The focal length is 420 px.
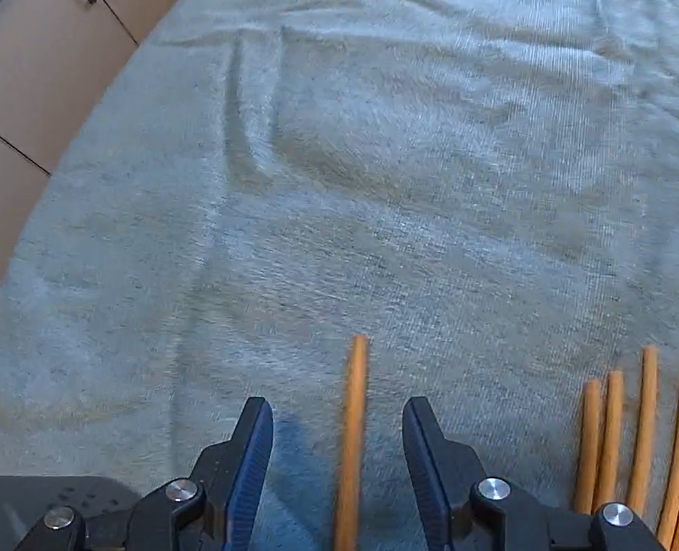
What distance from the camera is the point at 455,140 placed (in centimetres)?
16.6

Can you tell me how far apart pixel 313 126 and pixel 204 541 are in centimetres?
16.6

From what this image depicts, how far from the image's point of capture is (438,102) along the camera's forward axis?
174mm

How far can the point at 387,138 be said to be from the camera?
172 mm

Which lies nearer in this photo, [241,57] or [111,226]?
[111,226]

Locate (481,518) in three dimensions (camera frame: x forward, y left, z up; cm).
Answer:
(7.0, -2.8, -4.8)

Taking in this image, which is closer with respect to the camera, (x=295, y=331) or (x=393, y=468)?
(x=393, y=468)

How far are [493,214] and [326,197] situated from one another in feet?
0.216

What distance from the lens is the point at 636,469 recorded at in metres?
0.109

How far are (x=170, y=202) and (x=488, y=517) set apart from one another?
0.584 ft

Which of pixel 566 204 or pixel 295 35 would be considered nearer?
pixel 566 204

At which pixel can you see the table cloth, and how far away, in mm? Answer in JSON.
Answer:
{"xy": [411, 149], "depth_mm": 168}

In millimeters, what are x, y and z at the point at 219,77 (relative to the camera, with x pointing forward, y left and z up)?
(208, 66, 110)

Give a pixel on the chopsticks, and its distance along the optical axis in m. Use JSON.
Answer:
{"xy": [347, 499], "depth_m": 0.127}

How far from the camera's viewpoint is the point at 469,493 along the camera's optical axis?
0.246 ft

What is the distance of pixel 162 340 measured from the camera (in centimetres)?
16.1

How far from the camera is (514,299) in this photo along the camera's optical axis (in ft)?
0.459

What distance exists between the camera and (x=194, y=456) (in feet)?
0.467

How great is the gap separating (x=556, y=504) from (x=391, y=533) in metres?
0.058
